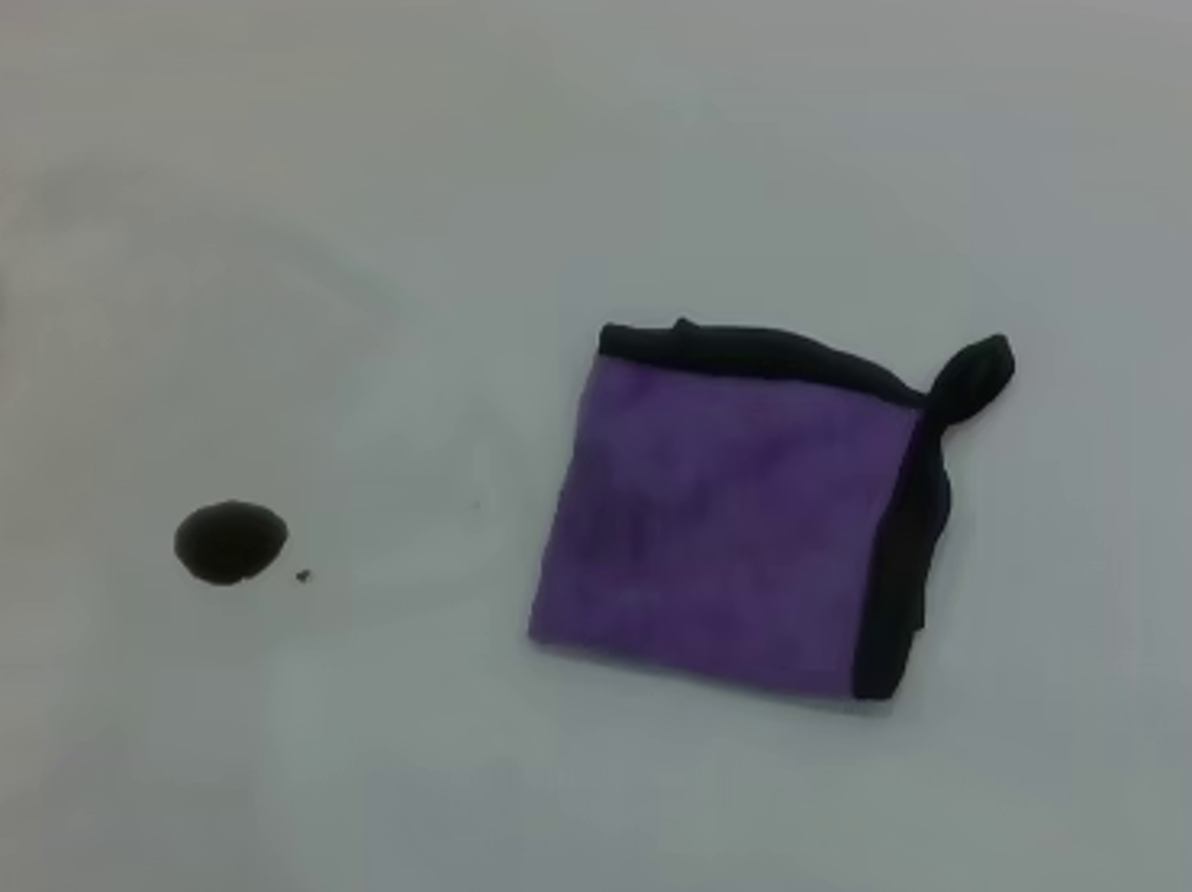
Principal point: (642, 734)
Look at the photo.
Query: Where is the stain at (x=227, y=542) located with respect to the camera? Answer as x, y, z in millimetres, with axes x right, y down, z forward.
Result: (-127, -59, 598)
